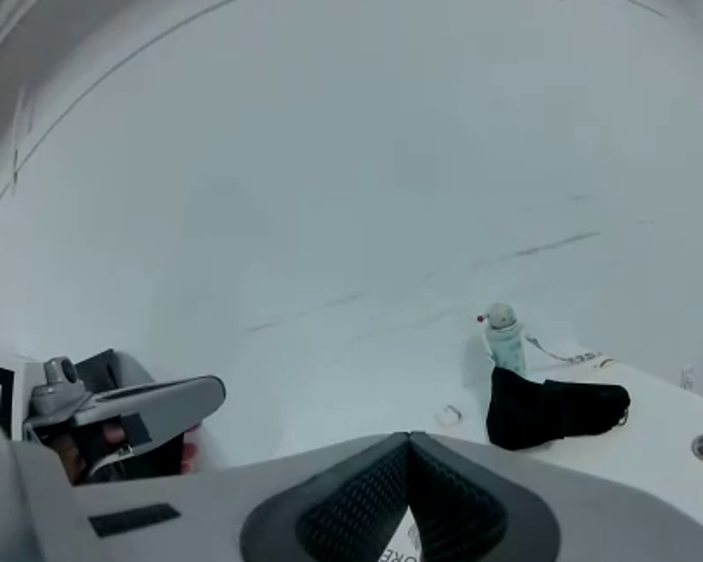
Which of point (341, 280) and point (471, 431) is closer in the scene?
point (471, 431)

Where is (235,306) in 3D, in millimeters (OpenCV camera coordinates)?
(-310, 63, 689)

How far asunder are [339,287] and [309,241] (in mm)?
133

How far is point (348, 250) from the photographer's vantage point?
2.130ft

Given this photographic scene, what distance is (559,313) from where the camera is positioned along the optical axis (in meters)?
0.59

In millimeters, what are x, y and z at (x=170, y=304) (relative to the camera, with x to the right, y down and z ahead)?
(-524, 58, 712)

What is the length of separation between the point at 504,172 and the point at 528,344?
454mm

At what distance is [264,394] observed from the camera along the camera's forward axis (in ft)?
2.28

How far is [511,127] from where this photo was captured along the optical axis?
0.58 meters

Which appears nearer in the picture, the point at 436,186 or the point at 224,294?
the point at 436,186

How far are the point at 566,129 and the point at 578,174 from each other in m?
0.14

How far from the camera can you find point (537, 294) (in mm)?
595

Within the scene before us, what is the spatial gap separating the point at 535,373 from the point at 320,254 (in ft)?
1.99

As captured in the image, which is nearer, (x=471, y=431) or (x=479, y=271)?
(x=471, y=431)

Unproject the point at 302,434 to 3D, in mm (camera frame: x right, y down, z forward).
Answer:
(-145, 412, 653)

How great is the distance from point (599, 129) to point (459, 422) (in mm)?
972

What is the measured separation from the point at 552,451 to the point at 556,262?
505mm

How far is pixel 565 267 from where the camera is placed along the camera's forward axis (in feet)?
1.90

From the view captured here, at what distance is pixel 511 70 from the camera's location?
0.57m

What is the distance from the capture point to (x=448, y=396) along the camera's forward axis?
2.006 feet

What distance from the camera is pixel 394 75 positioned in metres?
0.61
